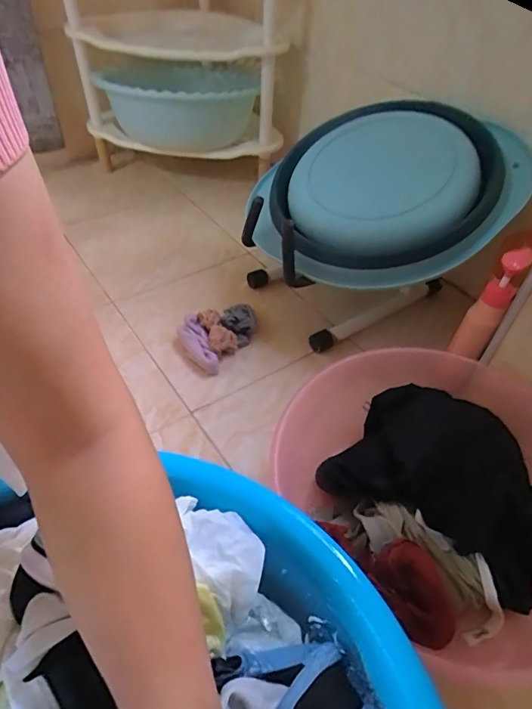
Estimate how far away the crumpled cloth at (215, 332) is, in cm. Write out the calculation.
Opposite edges: (208, 309), (229, 354)
Physical size ≈ 8.1 cm
Size in the image = √((229 - 208)² + (354 - 309)²) = 50 px
Focal length ≈ 450 px
Distance = focal length · physical size / size in the image = 450 · 8.1 / 50 = 72.9 cm
